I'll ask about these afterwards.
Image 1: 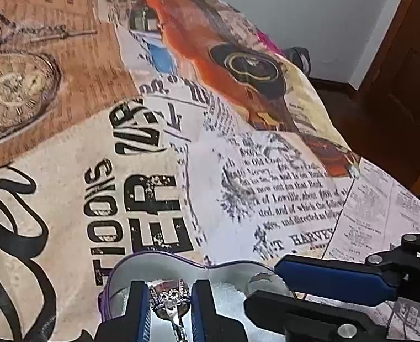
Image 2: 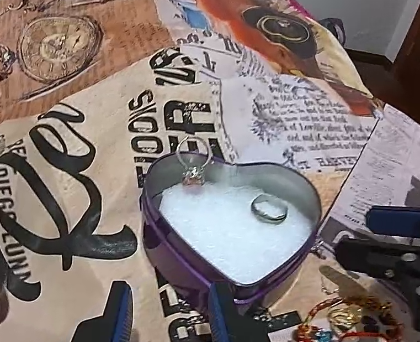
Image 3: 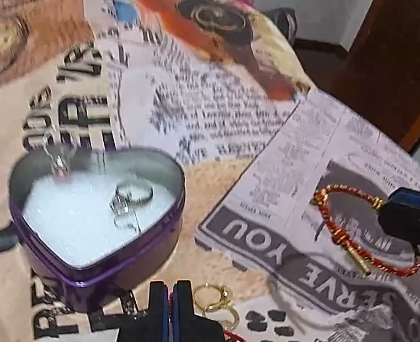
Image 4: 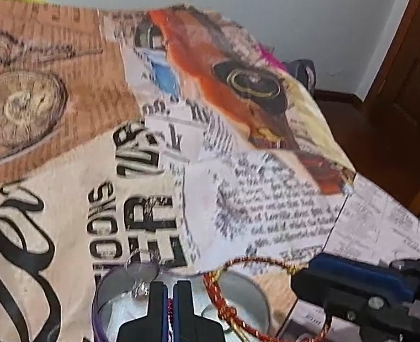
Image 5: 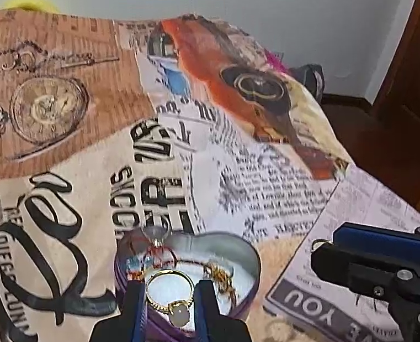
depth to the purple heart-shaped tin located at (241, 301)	21 centimeters
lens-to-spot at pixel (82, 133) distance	45 centimeters
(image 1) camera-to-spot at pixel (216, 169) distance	28 centimeters
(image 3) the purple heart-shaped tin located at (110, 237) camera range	16 centimeters
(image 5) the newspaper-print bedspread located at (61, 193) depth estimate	30 centimeters
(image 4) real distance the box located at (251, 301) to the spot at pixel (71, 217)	15 centimeters
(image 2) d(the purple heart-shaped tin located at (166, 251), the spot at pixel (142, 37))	35 centimeters
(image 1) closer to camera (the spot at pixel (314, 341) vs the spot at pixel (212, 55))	The spot at pixel (314, 341)
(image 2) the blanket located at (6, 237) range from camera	18 centimeters
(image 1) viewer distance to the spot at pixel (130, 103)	33 centimeters
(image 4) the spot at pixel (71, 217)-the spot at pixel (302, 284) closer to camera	The spot at pixel (302, 284)
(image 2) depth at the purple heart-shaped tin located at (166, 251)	16 centimeters
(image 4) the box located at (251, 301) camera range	19 centimeters
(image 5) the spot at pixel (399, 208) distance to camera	37 centimeters
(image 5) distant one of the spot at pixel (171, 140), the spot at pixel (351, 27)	The spot at pixel (351, 27)
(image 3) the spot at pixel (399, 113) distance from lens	181 centimeters
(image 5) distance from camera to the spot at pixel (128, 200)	29 centimeters
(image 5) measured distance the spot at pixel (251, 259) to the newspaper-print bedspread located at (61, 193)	19 centimeters
